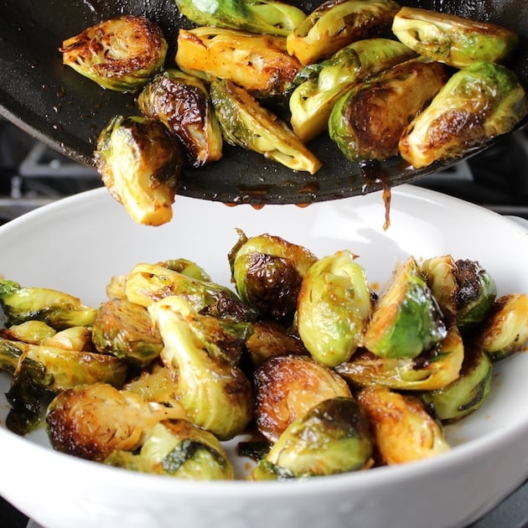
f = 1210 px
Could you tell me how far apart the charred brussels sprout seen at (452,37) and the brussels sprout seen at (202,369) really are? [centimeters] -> 12.9 cm
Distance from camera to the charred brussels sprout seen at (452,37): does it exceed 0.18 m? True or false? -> true
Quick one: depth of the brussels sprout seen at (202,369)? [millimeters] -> 372 mm
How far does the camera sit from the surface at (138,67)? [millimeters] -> 407 mm
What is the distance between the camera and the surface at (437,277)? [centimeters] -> 39.9 cm
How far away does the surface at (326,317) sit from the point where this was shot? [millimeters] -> 381 mm
